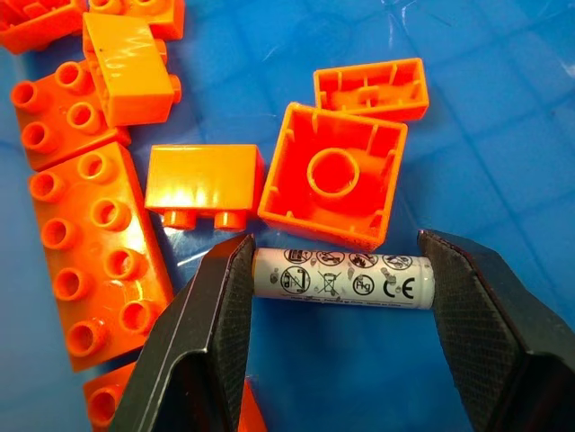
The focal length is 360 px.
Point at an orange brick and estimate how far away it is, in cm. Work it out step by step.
Location: (110, 281)
Edge pixels: (48, 271), (154, 238)
Size in pixels = √((154 - 48)² + (271 - 238)²) = 111 px
Physical size ≈ 3.1 cm
Depth = focal length · physical size / size in pixels = 360 · 3.1 / 111 = 10.1 cm
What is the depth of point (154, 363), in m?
0.06
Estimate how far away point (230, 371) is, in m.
0.07
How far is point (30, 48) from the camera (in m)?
0.13
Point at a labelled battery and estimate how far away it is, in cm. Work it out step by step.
Location: (393, 281)
Edge pixels: (253, 271), (434, 283)
Size in pixels = √((434 - 253)² + (283 - 271)²) = 181 px
Physical size ≈ 4.8 cm
Depth = focal length · physical size / size in pixels = 360 · 4.8 / 181 = 9.5 cm
